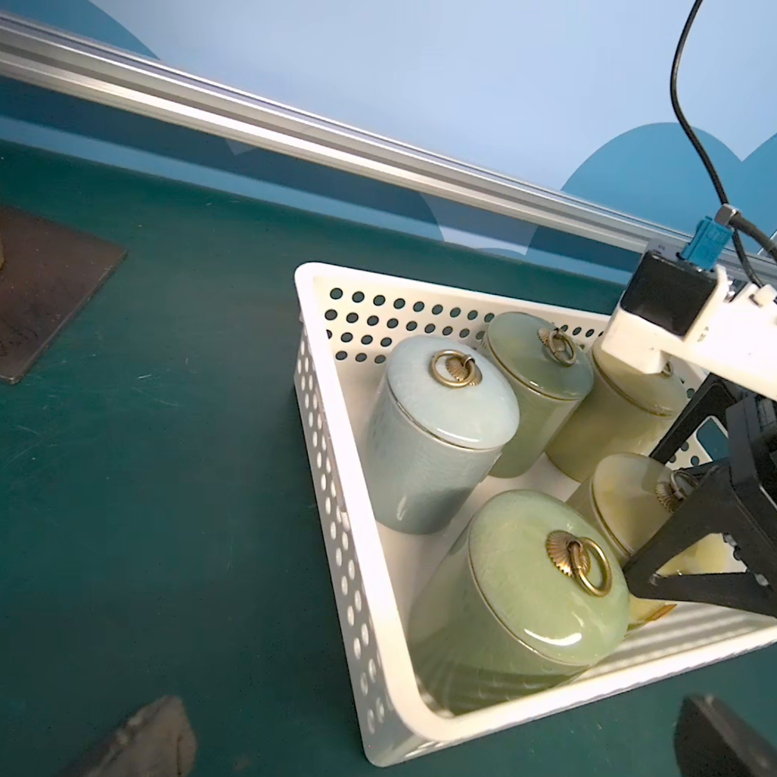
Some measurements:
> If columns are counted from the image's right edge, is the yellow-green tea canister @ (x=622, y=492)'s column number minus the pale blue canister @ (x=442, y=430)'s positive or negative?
negative
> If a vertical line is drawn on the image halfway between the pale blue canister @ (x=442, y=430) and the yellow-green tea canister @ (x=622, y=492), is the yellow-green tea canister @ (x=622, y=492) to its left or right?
right
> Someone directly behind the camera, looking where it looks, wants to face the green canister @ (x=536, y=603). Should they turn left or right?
right
